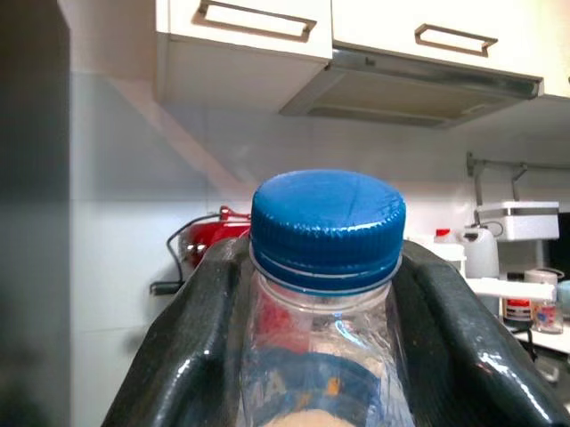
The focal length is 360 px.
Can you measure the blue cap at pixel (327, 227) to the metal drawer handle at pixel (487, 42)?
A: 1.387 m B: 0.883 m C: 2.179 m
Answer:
B: 0.883 m
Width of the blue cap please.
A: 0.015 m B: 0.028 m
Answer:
B: 0.028 m
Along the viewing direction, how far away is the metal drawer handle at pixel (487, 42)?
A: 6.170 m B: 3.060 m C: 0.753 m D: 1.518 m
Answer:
C: 0.753 m
